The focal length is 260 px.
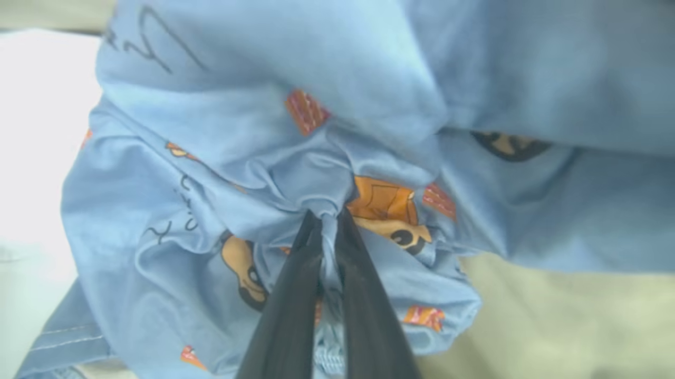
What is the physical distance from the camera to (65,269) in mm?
159
